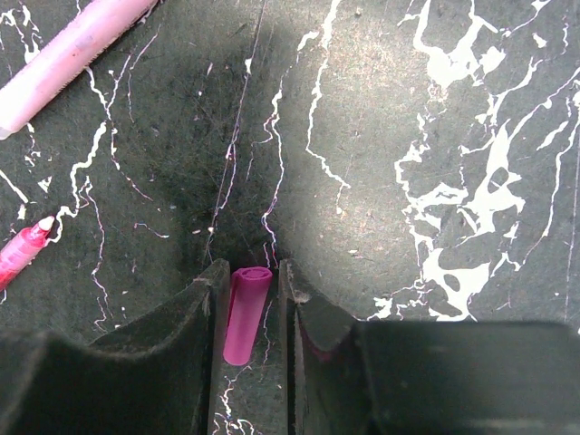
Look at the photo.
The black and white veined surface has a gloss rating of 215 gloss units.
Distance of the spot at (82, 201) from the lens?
It's about 13.9 cm away.
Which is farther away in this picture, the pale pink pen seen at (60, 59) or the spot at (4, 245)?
That would be the spot at (4, 245).
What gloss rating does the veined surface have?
The veined surface has a gloss rating of 215 gloss units.
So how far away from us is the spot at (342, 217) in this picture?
Around 14.7 cm.
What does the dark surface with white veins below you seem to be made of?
Marble or marble-look stone
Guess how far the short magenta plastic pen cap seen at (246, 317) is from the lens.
Maybe 15.1 cm.
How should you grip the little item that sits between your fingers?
Close your fingers gently on its sides so that it doesn't slip or roll away.
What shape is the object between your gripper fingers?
It is a short, narrow cylinder, like a small tube.
